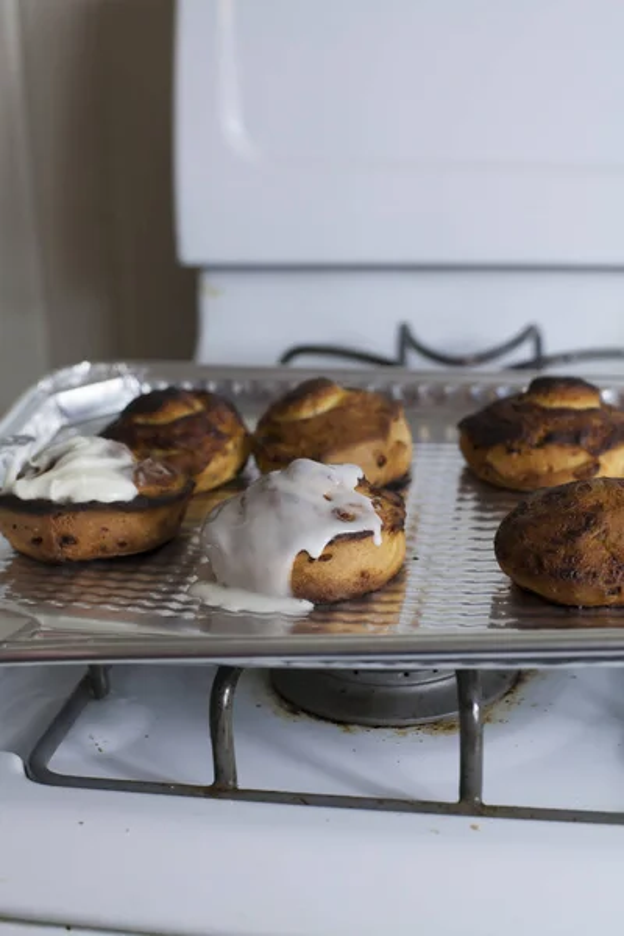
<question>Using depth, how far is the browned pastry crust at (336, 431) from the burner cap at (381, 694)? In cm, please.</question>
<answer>17.4 cm or so.</answer>
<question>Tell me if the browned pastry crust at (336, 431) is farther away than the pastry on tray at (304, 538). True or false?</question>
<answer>true</answer>
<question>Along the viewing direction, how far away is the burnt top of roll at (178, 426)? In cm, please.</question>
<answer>Estimated at 87.4 cm.</answer>
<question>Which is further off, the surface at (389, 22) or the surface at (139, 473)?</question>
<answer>That's the surface at (389, 22).</answer>
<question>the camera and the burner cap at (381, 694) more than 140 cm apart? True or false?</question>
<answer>false</answer>
